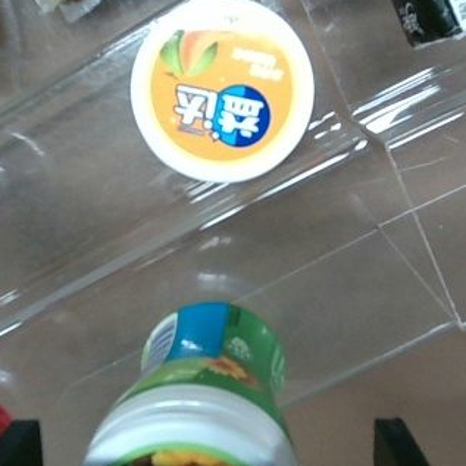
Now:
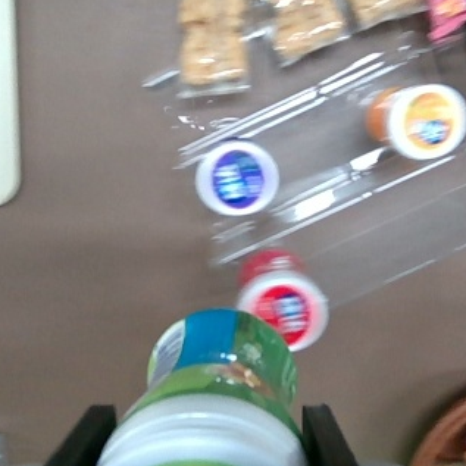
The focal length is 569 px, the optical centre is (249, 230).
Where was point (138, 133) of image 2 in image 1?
out of view
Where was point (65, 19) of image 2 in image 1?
out of view
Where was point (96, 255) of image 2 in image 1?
out of view
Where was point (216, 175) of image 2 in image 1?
out of view
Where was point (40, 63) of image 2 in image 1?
out of view
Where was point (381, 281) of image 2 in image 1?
hidden
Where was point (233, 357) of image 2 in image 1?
moved
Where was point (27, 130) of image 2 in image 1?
out of view
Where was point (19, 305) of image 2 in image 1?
out of view
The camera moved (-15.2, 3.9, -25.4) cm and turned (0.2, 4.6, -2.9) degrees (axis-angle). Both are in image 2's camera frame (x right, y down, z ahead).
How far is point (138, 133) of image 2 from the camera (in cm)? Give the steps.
In image 1: out of view, so can't triangulate
Estimated depth ≈ 57.9 cm
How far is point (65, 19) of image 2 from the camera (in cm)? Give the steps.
In image 1: out of view, so can't triangulate
Estimated depth ≈ 55.3 cm
